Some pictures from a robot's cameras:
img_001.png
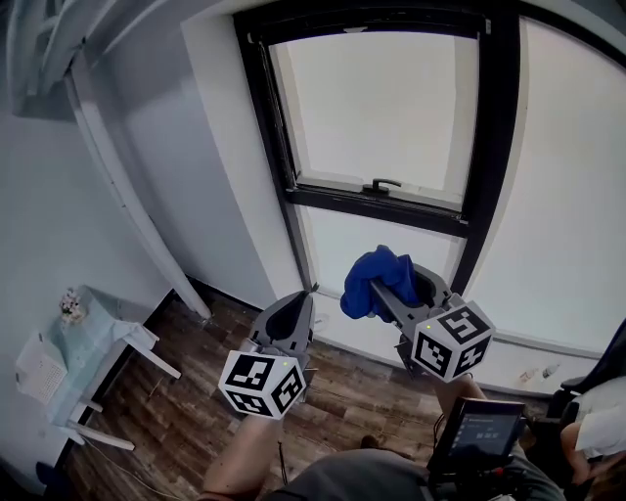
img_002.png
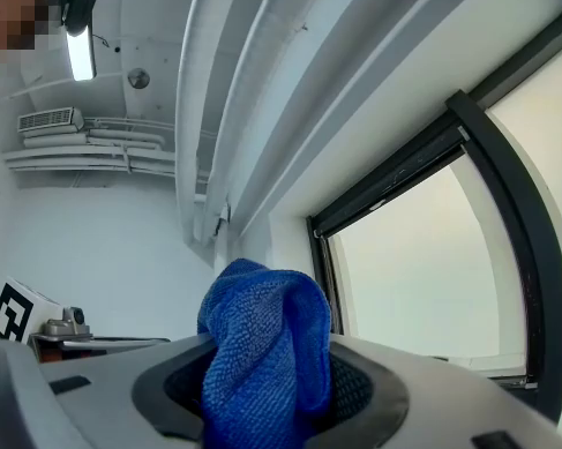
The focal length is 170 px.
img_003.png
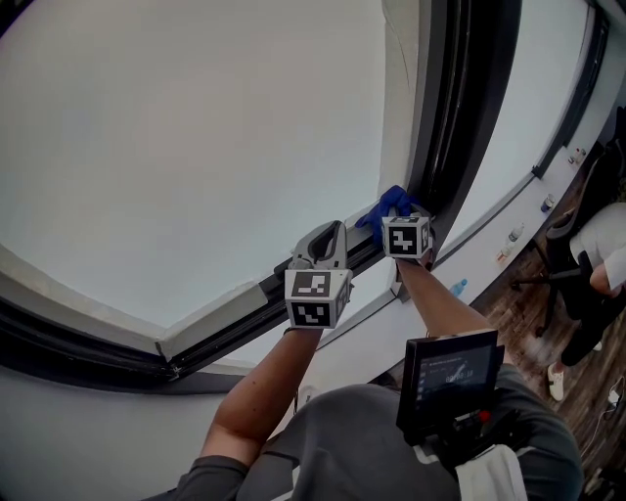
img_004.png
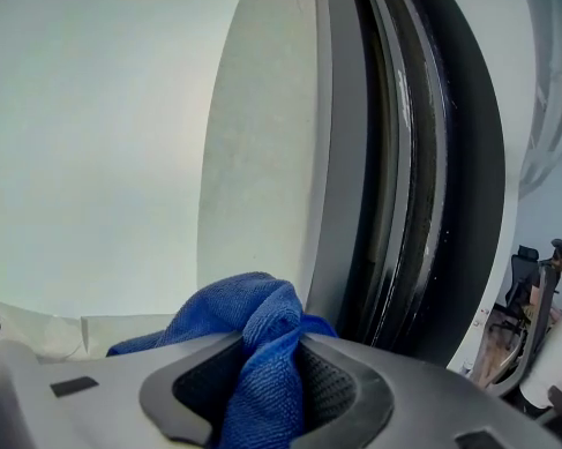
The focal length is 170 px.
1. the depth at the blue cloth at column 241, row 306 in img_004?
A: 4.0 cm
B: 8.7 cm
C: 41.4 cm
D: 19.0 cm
B
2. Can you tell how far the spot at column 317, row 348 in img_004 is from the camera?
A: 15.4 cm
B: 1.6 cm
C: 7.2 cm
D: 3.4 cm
C
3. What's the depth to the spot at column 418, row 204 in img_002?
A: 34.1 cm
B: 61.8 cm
B
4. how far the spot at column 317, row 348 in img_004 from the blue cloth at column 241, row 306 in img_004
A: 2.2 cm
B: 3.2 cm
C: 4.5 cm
C
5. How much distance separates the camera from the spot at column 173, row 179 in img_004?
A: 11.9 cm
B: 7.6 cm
A
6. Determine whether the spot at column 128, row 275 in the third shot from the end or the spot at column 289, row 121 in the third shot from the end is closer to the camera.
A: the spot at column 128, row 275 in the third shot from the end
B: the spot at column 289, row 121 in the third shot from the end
B
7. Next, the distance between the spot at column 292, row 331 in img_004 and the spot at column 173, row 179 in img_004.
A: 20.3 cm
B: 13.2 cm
B
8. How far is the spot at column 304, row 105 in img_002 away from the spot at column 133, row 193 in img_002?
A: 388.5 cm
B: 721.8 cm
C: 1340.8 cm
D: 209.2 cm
D
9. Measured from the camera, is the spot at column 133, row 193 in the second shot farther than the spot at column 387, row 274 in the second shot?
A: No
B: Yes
B
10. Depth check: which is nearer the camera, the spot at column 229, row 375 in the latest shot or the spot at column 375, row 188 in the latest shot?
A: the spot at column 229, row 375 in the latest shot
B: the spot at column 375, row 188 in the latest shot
A
